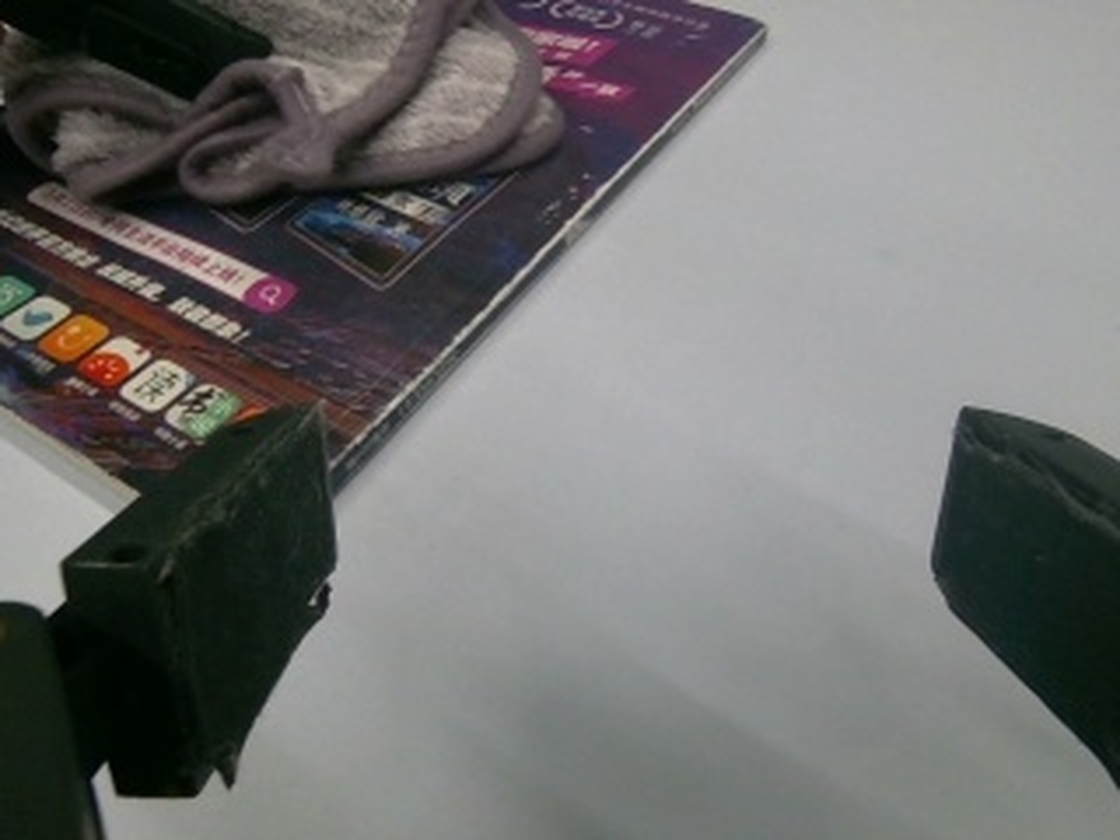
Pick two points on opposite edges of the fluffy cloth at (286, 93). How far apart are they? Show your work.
Actual size ≈ 13.5 cm
Edge pixels: (10, 125), (535, 66)
Apparent size = √((535 − 10)² + (125 − 66)²) = 528 px
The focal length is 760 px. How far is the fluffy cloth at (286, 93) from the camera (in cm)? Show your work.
Distance = focal length × actual size ÷ apparent size = 760 × 13.5 ÷ 528 = 19.4 cm
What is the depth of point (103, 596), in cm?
6.4
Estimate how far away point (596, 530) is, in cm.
14.3
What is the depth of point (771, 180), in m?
0.216
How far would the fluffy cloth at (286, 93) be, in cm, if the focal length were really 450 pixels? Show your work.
Distance = focal length × actual size ÷ apparent size = 450 × 13.5 ÷ 528 = 11.5 cm
